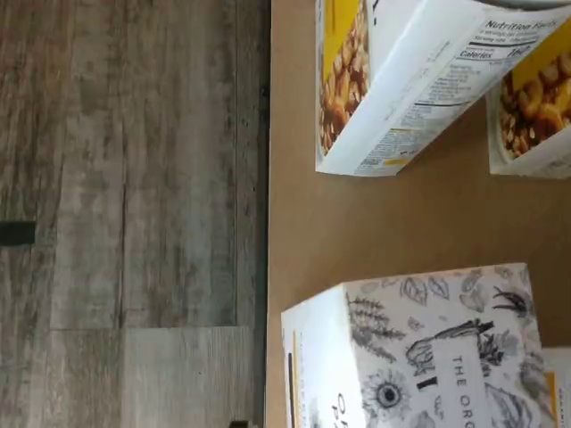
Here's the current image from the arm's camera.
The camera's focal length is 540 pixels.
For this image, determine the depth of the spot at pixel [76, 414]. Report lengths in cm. 38.4 centimeters.
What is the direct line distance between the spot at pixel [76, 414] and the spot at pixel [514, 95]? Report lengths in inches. 14.6 inches.
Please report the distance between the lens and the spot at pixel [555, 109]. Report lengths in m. 0.313 meters.
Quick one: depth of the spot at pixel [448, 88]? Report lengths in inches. 9.5 inches.
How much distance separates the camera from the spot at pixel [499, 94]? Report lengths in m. 0.376 meters.
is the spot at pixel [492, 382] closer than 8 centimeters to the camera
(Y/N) N.
